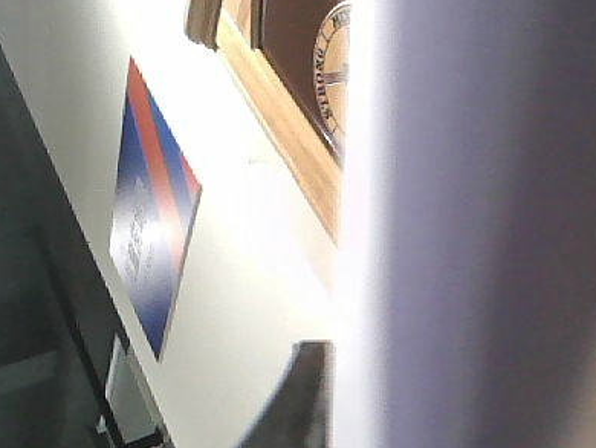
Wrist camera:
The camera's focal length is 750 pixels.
[INFO] depth of the spot at (563,35): 118 millimetres
[INFO] sensor-to-spot at (427,71) distance: 89 millimetres
[INFO] deeper of the spot at (158,332) and the spot at (197,37): The spot at (158,332)
[INFO] Distance (the spot at (427,71), the spot at (460,146)): 10 millimetres
